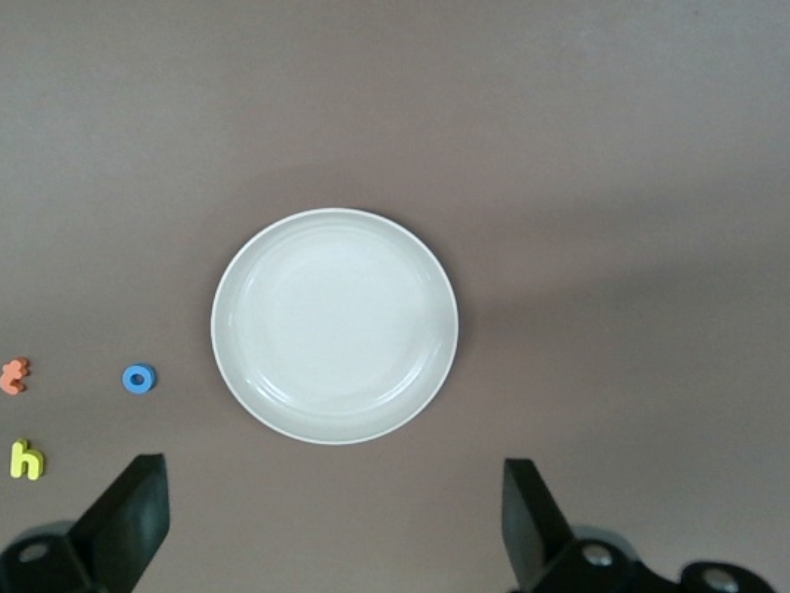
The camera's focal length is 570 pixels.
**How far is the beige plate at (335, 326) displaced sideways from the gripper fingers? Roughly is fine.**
2 centimeters to the left

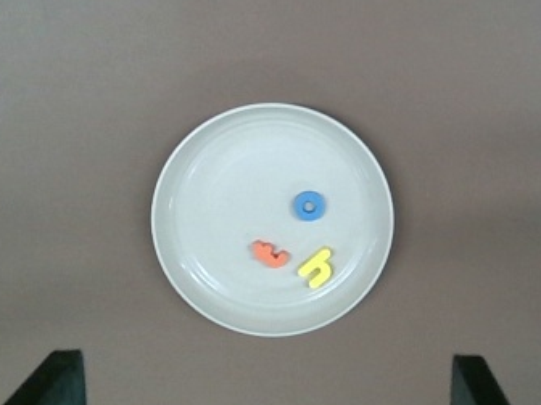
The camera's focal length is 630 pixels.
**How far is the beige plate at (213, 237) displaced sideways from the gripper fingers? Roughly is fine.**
7 centimeters to the left

